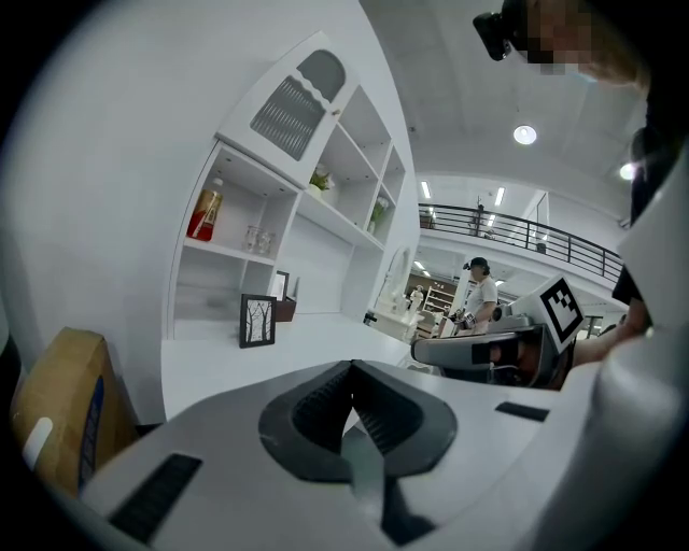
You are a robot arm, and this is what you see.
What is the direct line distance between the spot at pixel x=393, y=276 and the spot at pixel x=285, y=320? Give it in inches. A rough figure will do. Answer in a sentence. The vector from the spot at pixel x=393, y=276 to the spot at pixel x=285, y=320 has a length of 55 inches.
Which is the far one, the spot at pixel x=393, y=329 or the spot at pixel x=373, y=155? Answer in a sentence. Ranking the spot at pixel x=393, y=329 and the spot at pixel x=373, y=155 by depth, the farther comes out as the spot at pixel x=393, y=329.
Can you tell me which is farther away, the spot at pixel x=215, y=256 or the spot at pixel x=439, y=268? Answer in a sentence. Looking at the spot at pixel x=215, y=256 and the spot at pixel x=439, y=268, the one further back is the spot at pixel x=439, y=268.
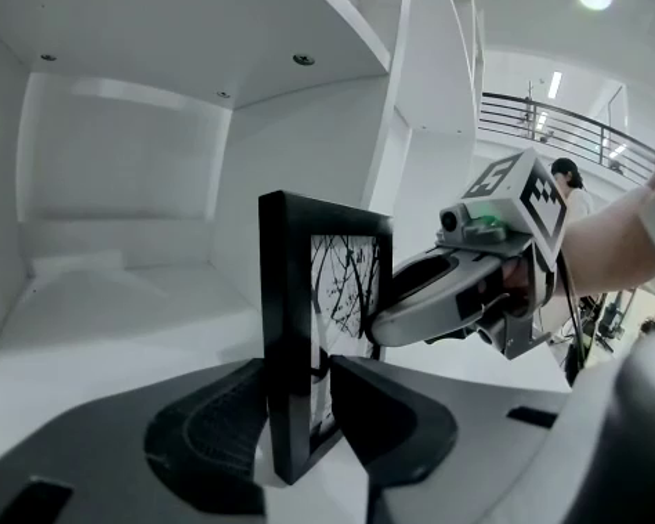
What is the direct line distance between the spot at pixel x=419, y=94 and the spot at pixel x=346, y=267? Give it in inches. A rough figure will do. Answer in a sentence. The vector from the spot at pixel x=419, y=94 to the spot at pixel x=346, y=267 has a length of 25 inches.
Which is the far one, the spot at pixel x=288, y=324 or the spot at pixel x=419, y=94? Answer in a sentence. Ranking the spot at pixel x=288, y=324 and the spot at pixel x=419, y=94 by depth, the farther comes out as the spot at pixel x=419, y=94.
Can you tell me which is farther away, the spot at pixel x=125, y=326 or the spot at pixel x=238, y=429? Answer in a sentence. Looking at the spot at pixel x=125, y=326 and the spot at pixel x=238, y=429, the one further back is the spot at pixel x=125, y=326.
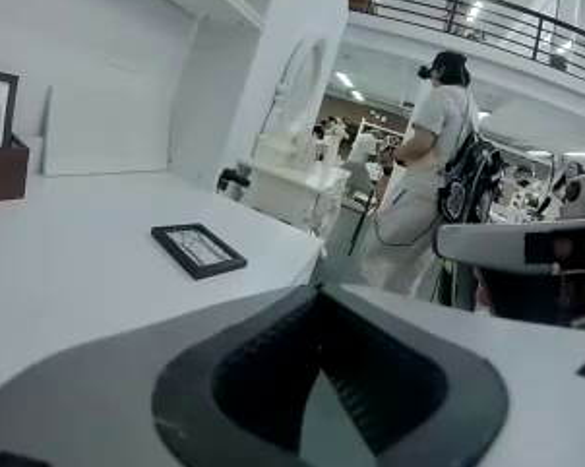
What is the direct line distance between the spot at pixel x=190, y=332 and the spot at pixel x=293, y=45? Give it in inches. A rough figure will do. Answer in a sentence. The vector from the spot at pixel x=190, y=332 to the spot at pixel x=293, y=45 has a length of 65 inches.
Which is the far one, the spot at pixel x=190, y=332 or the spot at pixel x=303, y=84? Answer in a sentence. Ranking the spot at pixel x=190, y=332 and the spot at pixel x=303, y=84 by depth, the farther comes out as the spot at pixel x=303, y=84.
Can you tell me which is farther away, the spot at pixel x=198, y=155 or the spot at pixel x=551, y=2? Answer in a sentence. Looking at the spot at pixel x=198, y=155 and the spot at pixel x=551, y=2, the one further back is the spot at pixel x=551, y=2.
